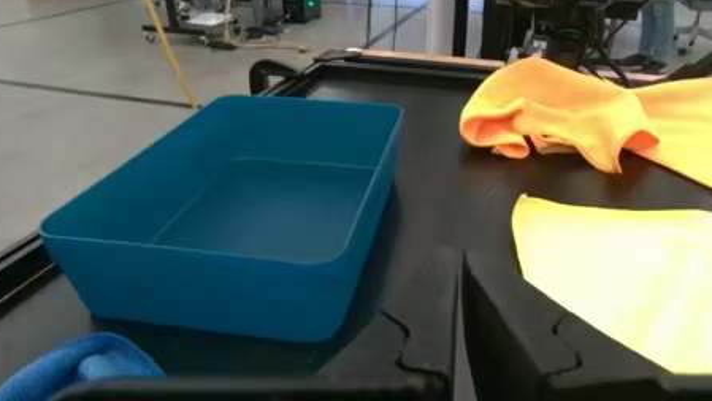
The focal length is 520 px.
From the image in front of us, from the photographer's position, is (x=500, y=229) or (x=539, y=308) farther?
(x=500, y=229)

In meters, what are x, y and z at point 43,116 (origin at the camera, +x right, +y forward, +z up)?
(-1.732, 3.036, 0.473)

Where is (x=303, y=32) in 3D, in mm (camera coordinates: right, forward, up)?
(-449, 4544, 1480)

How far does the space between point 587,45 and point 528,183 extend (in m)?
0.308

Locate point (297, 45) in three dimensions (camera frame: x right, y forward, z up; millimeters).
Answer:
(-461, 4159, 1250)

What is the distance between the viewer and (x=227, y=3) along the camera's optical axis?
4.463 metres

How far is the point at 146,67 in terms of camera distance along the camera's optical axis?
148.57 inches

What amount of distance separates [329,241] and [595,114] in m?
0.330

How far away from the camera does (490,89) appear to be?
58.1 cm

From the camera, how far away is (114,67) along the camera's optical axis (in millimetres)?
3819

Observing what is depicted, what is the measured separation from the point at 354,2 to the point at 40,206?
3.912 meters

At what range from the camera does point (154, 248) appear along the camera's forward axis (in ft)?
0.989

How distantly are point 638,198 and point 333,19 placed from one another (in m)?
4.853

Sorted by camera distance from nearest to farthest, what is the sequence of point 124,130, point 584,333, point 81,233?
point 584,333 < point 81,233 < point 124,130

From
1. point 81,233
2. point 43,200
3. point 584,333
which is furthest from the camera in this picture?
point 43,200

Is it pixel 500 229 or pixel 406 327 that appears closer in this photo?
pixel 406 327

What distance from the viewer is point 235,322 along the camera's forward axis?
0.329 metres

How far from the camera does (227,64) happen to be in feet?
12.472

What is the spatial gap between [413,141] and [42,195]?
2155 millimetres

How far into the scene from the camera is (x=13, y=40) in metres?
4.509

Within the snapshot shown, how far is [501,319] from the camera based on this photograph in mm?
74

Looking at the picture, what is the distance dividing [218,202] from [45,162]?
2.424 metres
